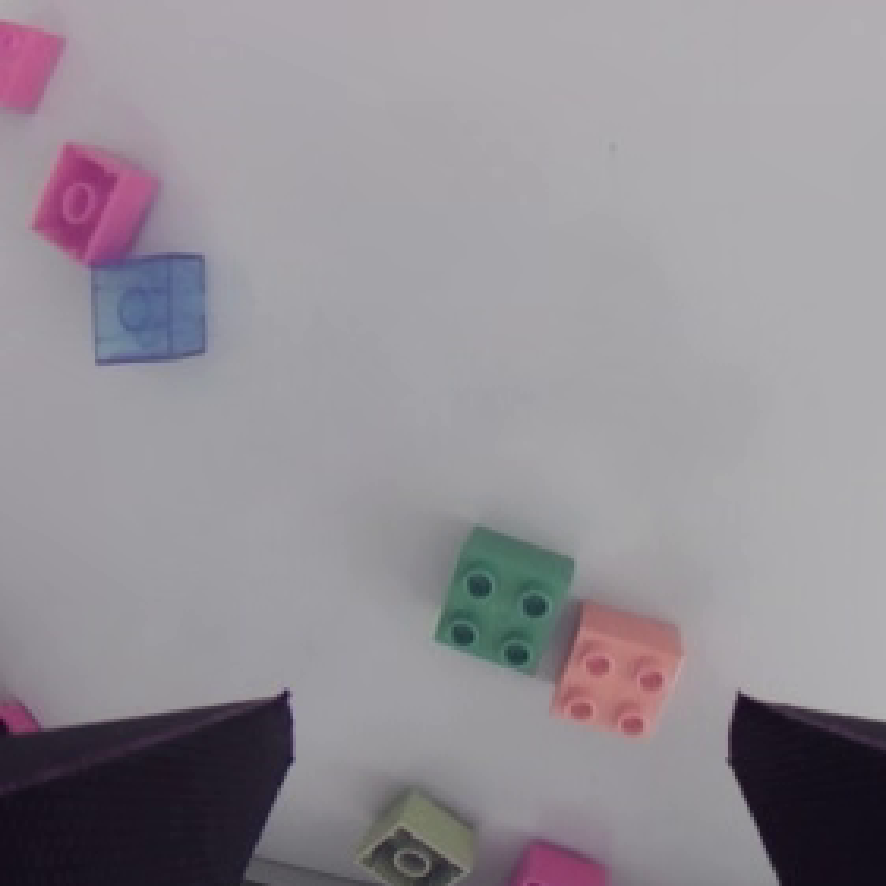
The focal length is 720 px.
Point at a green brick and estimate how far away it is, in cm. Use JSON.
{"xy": [509, 581], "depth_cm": 19.5}
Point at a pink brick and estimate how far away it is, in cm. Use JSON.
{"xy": [622, 666], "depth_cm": 19.9}
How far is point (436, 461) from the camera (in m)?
0.208
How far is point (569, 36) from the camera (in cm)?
16.2
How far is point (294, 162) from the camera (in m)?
0.184
